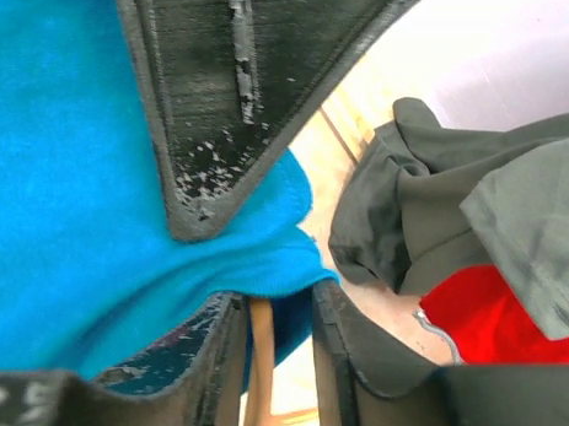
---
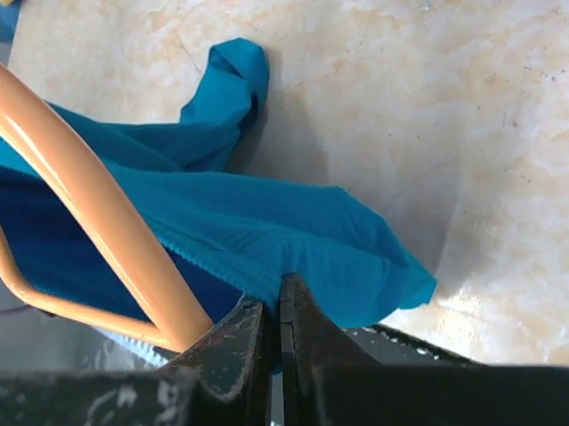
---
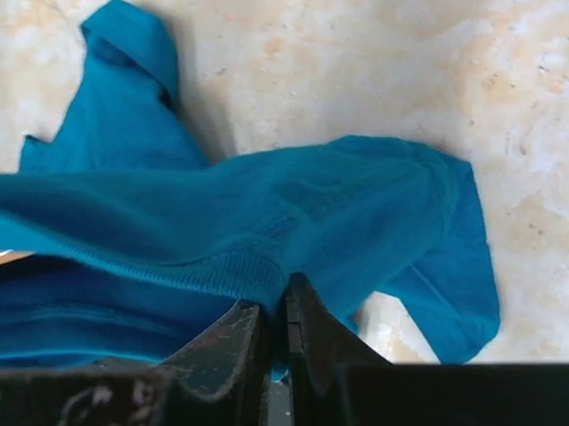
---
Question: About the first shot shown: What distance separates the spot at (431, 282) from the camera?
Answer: It's about 0.433 metres away.

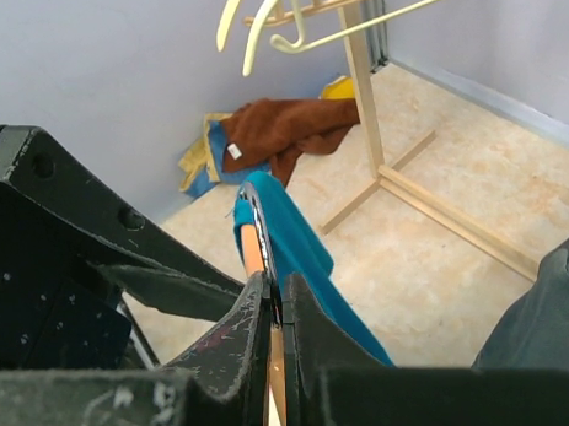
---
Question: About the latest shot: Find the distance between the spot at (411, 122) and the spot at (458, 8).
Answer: ~0.211 metres

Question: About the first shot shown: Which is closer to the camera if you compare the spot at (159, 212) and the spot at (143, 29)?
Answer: The spot at (143, 29) sits closer.

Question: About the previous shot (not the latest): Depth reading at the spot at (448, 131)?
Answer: It's roughly 0.269 metres from the lens.

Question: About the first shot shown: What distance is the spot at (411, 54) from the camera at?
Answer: 0.780 metres from the camera.

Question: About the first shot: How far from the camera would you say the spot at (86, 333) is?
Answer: That's 0.128 metres.

